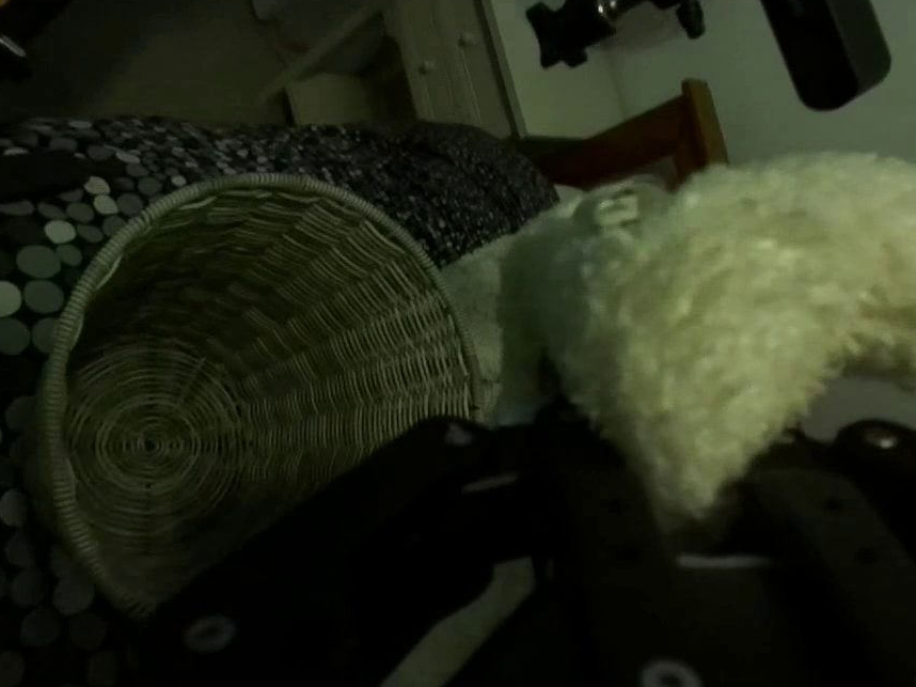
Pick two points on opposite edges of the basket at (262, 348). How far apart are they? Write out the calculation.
Physical size ≈ 27.7 cm
Opposite edges: (33, 480), (420, 246)
Apparent size = √((420 - 33)² + (480 - 246)²) = 452 px
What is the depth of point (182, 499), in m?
0.686
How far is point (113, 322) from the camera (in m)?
0.638
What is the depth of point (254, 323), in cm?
66.0
